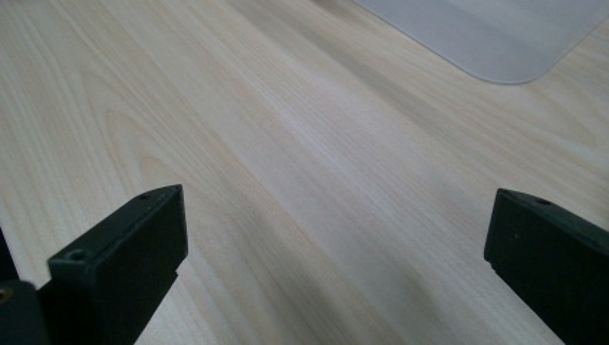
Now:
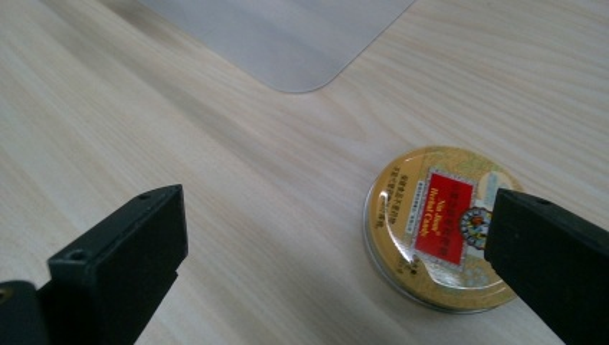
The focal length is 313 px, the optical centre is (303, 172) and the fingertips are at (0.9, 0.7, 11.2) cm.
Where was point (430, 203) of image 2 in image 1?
out of view
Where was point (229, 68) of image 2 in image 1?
[419, 50]
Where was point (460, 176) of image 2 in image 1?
out of view
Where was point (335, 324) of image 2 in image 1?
out of view
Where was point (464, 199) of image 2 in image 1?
out of view
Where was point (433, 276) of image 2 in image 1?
out of view
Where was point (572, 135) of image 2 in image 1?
out of view
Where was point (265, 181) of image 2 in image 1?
[479, 176]
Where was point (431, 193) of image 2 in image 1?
out of view
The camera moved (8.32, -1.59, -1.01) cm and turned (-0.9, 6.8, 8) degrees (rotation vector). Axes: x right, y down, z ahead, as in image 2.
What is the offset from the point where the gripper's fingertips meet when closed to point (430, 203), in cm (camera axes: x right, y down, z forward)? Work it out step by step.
Match in image 1: out of view, so can't triangulate
Estimated depth ~ 13.1 cm
Right of the camera = (x - centre x) * depth / focal length = (430 - 303) * 13.1 / 313 = 5.3 cm
Down from the camera = (y - centre y) * depth / focal length = (203 - 172) * 13.1 / 313 = 1.3 cm
Offset = (right, down, depth) - fingertips = (5.3, 1.3, 13.1) - (0.9, 0.7, 11.2) = (4.4, 0.6, 1.9) cm
If I closed now, would that point be between the fingertips? no
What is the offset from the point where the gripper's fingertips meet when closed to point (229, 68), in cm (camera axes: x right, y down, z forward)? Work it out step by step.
Match in image 1: (419, 50)
Lens distortion: small
With the camera's turn undone = (419, 50) rotated by (0.9, -6.8, -8) degrees = (361, 36)
Shift in x = 361 - 229 = 132 px
Pixels from centre = 361 - 303 = 58 px
Depth = (focal length * move right - pixels from centre * move ahead) / shift = (313 * 8.32 - 58 * (-1.01)) / 132 = (2604.16 - (-58.58)) / 132 = 2662.74 / 132 = 20.2 cm
Right of the camera = (x - centre x) * depth / focal length = (229 - 303) * 20.2 / 313 = -4.8 cm
Down from the camera = (y - centre y) * depth / focal length = (68 - 172) * 20.2 / 313 = -6.7 cm
Offset = (right, down, depth) - fingertips = (-4.8, -6.7, 20.2) - (0.9, 0.7, 11.2) = (-5.7, -7.4, 9.0) cm
If I closed now, would that point be between the fingertips? no
